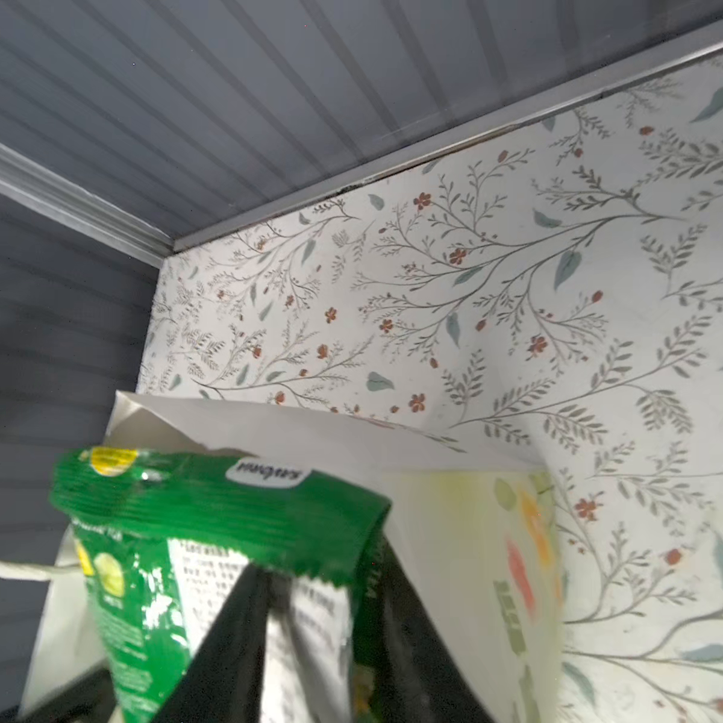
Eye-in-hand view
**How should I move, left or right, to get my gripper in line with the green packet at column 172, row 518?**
Left

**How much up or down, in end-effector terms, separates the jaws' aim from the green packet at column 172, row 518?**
1.3 cm up

